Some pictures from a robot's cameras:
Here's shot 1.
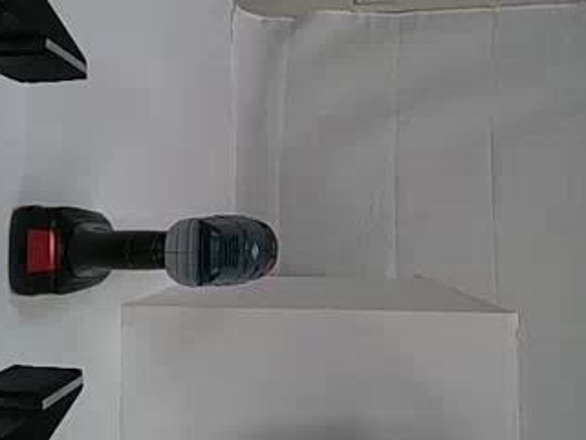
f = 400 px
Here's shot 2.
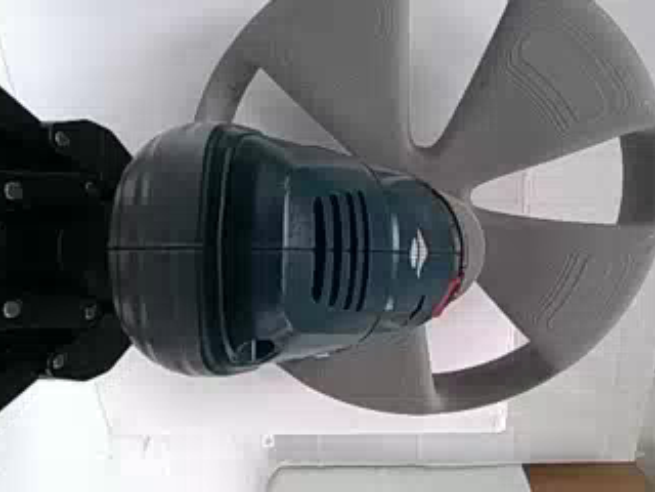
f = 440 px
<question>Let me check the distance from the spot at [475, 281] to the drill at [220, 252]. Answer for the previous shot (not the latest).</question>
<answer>88.5 centimetres</answer>
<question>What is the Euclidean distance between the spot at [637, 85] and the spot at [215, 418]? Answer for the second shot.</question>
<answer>43.1 centimetres</answer>
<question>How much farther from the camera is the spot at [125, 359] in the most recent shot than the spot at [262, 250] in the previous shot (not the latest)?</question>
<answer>13.4 centimetres</answer>
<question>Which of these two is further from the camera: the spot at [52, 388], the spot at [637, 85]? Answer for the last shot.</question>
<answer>the spot at [52, 388]</answer>
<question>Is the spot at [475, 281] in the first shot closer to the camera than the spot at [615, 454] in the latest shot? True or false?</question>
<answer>true</answer>
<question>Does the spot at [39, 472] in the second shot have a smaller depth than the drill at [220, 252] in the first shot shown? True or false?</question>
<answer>false</answer>
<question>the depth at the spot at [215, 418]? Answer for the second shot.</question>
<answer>44.0 centimetres</answer>
